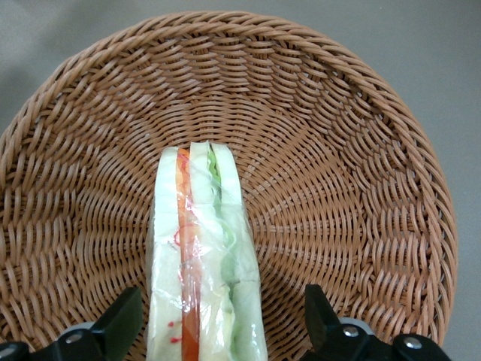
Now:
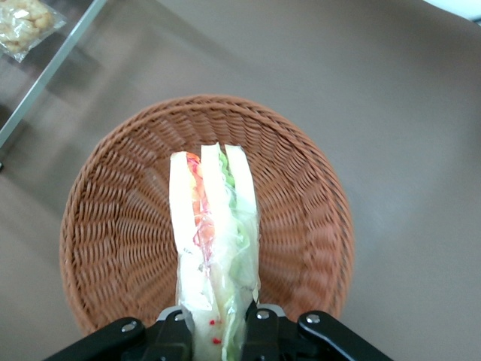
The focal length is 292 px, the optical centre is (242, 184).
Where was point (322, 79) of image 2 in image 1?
[399, 35]
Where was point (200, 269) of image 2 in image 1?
moved
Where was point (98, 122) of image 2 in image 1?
[68, 43]
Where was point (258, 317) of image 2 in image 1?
on the gripper
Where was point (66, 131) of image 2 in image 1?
[15, 48]
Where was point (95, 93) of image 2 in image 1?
[69, 1]
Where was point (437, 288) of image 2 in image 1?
out of view
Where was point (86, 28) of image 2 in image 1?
out of view
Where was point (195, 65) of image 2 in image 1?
out of view
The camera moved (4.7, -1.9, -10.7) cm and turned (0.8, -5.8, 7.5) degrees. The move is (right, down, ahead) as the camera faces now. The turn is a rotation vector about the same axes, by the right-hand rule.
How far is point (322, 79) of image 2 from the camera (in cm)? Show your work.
Same point in image 1: (399, 35)
Lens distortion: small
Without the rotation = (399, 35) rotated by (-0.8, 5.8, -7.5) degrees = (416, 9)
Shift in x = 416 - 322 = 94 px
Pixels from centre = 416 - 242 = 174 px
Depth = (focal length * move right - pixels from centre * move ahead) / shift = (292 * 4.7 - 174 * (-10.7)) / 94 = (1372.4 - (-1861.8)) / 94 = 3234.2 / 94 = 34.4 cm
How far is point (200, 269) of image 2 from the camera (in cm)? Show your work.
Same point in image 1: it moved, so can't triangulate
Depth by eye ~ 13.0 cm
